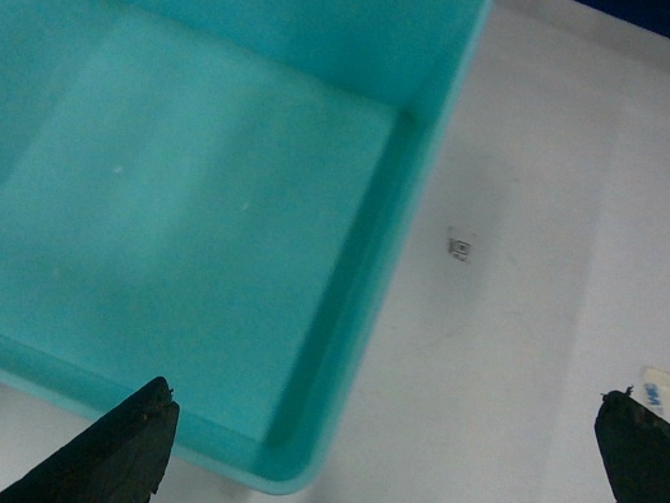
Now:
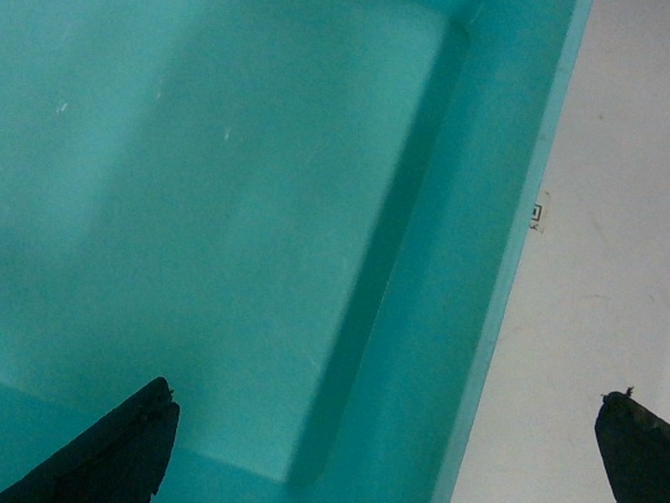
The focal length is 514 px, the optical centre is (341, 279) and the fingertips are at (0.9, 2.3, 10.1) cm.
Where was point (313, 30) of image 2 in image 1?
[311, 122]
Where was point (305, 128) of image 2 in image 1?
[298, 189]
